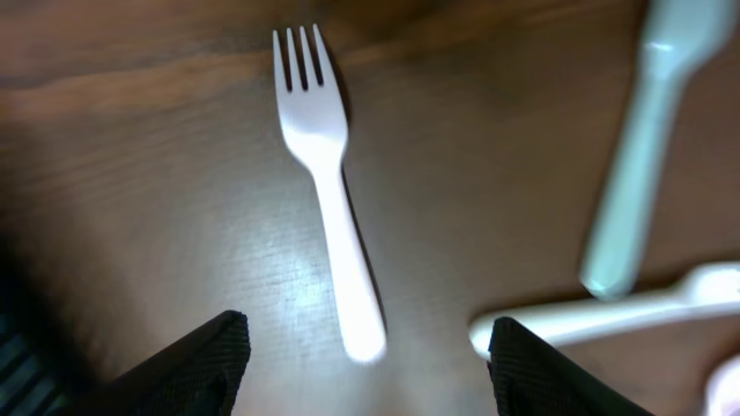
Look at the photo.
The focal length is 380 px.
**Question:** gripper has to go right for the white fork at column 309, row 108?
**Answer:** No

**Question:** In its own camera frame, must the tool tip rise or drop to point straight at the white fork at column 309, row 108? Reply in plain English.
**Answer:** In the wrist camera image, pointing straight at the white fork at column 309, row 108 requires the gripper to move up.

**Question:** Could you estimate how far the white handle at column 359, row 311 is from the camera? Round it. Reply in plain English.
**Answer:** The distance from the camera to the white handle at column 359, row 311 is 19 centimeters.

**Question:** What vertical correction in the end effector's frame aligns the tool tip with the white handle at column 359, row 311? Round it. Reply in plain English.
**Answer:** For the arm to point straight at the white handle at column 359, row 311, its up/down shift in gripper coordinates is 6 centimeters down.

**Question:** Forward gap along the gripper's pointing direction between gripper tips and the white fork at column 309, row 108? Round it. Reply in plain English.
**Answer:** Counting only the direction the gripper points, the white fork at column 309, row 108 is ahead of the jaw tips by 8 centimeters.

